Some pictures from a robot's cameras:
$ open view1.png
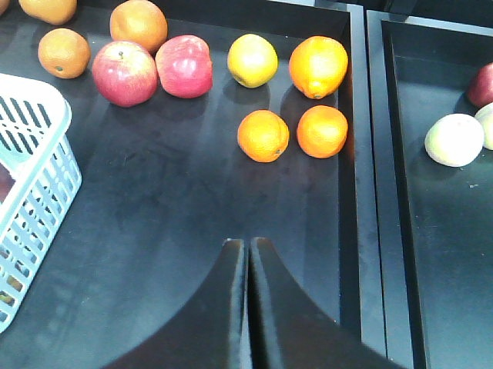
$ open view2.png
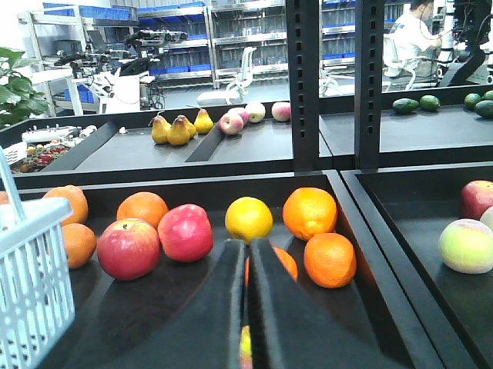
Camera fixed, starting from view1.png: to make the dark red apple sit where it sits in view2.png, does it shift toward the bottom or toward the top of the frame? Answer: Toward the bottom.
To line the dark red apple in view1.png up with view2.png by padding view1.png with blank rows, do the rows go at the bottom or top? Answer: Top.
